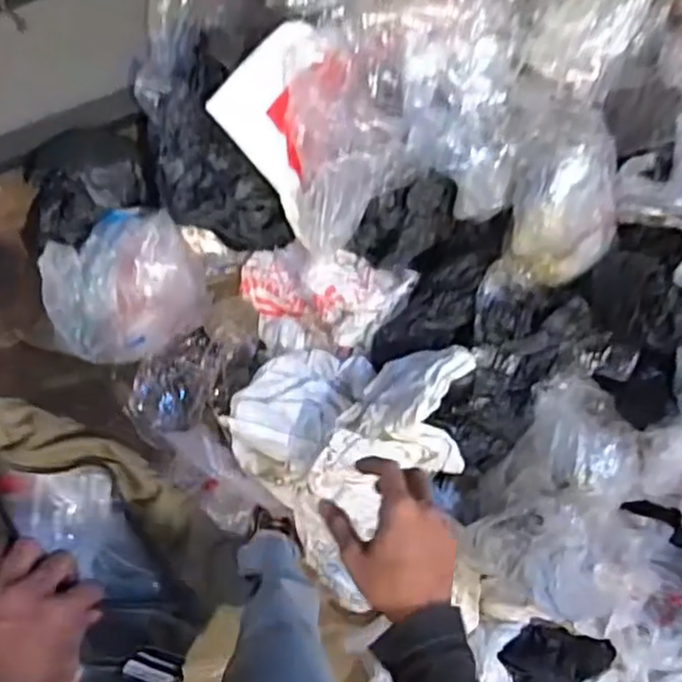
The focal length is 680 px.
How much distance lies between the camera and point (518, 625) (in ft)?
3.756

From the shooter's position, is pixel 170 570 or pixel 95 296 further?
pixel 95 296

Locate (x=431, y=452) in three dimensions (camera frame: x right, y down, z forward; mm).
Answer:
(139, 178, 1052)

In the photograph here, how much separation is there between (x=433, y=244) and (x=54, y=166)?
65.1 centimetres

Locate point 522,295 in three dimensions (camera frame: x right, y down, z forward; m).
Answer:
(0.276, -0.059, 1.105)

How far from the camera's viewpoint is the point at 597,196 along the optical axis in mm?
1087

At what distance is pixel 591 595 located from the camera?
106.4 cm

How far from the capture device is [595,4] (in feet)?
3.671

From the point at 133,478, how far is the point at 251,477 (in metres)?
0.697

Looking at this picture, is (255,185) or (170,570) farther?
(255,185)

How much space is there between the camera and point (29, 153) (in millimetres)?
1221

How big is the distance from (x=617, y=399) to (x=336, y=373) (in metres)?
0.467

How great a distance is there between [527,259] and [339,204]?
1.005 feet

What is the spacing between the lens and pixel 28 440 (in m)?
0.497

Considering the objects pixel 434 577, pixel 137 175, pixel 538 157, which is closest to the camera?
pixel 434 577

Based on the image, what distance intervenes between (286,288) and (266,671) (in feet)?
2.443

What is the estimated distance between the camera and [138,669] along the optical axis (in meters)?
0.521

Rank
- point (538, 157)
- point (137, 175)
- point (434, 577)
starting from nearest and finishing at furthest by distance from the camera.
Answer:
1. point (434, 577)
2. point (538, 157)
3. point (137, 175)

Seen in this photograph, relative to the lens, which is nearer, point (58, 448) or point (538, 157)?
point (58, 448)

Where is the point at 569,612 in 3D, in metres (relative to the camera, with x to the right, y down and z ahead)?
(0.360, 0.429, 1.035)

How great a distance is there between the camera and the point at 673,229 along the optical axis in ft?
3.748

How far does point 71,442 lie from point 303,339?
72.7 centimetres

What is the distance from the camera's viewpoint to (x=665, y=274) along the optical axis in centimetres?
112.4
